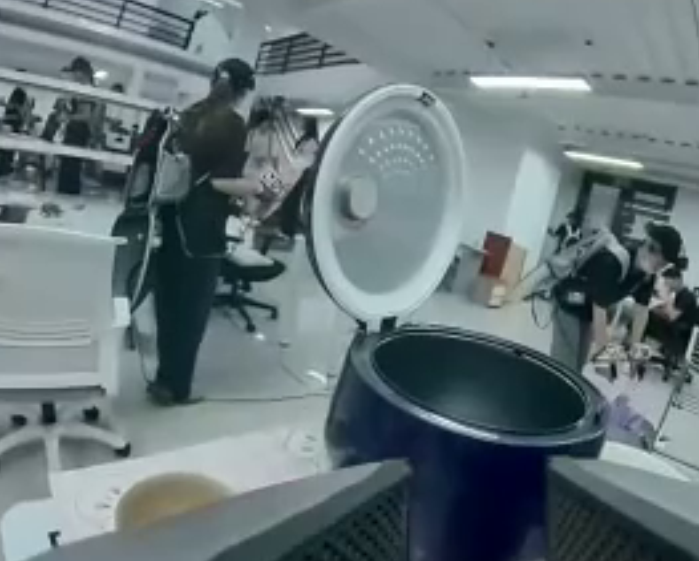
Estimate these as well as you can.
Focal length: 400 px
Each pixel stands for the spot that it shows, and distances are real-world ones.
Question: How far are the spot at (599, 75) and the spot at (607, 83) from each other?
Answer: Somewhere around 0.122 meters.

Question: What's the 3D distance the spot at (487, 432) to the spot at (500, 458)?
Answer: Approximately 0.022 meters.

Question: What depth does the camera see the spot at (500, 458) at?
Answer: It's about 0.263 meters away.

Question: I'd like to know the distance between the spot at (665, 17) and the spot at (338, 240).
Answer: Looks like 3.158 meters.

